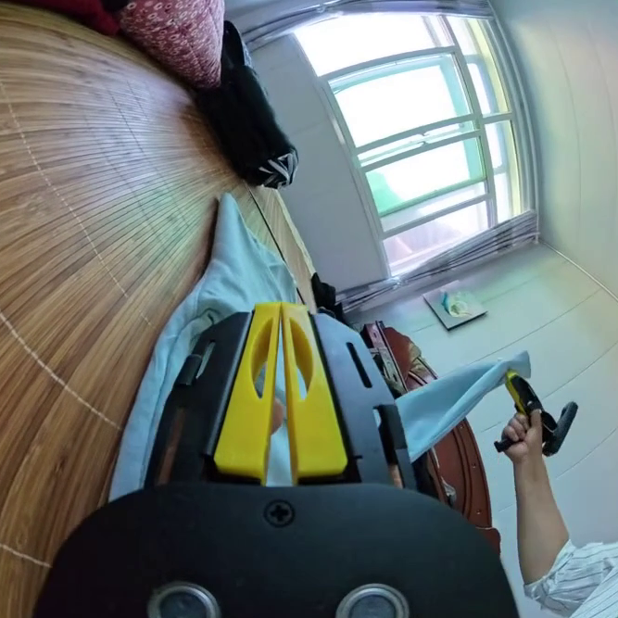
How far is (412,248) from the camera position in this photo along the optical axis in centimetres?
251.3

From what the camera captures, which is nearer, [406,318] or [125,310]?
[125,310]

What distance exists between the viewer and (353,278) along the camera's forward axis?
2518mm

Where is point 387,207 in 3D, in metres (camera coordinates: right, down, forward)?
(0.744, -0.937, 2.263)

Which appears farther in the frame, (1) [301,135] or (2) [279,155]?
(1) [301,135]

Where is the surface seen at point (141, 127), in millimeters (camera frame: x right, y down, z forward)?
(-168, -190, 192)

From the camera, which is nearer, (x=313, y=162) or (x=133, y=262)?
(x=133, y=262)

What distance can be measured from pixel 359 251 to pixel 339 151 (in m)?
0.91

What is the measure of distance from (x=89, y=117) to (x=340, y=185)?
2158mm

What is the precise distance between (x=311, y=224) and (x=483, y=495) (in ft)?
7.62

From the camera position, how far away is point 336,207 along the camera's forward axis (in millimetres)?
2133

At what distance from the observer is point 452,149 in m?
1.95

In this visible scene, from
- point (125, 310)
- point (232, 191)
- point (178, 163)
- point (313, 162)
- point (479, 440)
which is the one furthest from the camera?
point (313, 162)

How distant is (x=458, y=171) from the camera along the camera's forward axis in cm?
207.4

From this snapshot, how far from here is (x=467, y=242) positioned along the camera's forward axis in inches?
91.54

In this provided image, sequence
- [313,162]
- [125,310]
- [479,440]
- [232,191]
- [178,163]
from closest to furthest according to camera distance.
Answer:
[125,310]
[178,163]
[232,191]
[479,440]
[313,162]

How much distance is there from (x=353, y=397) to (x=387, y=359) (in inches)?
80.43

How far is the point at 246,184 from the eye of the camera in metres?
0.57

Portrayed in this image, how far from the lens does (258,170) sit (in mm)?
526

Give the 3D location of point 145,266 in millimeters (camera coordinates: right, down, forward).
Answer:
(-115, -31, 159)

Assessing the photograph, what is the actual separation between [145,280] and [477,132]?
2.85 metres

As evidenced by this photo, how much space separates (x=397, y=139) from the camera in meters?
1.91

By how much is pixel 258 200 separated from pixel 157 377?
0.61 metres
